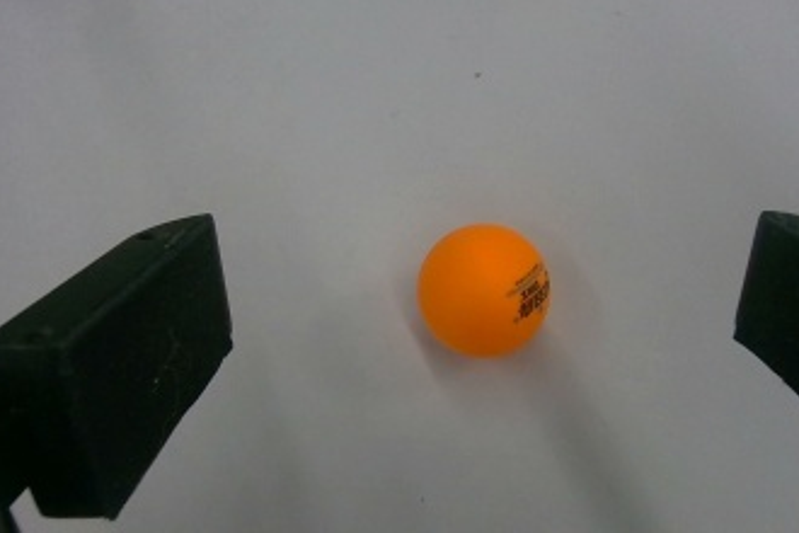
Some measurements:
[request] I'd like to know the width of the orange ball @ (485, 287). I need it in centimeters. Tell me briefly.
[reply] A grasp on the orange ball @ (485, 287) requires a jaw opening of about 3.8 centimeters.
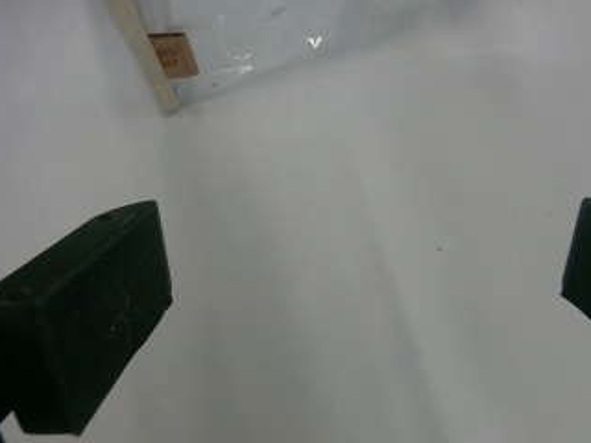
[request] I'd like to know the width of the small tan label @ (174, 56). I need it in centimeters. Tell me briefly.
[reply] A grasp on the small tan label @ (174, 56) requires a jaw opening of about 1.8 centimeters.
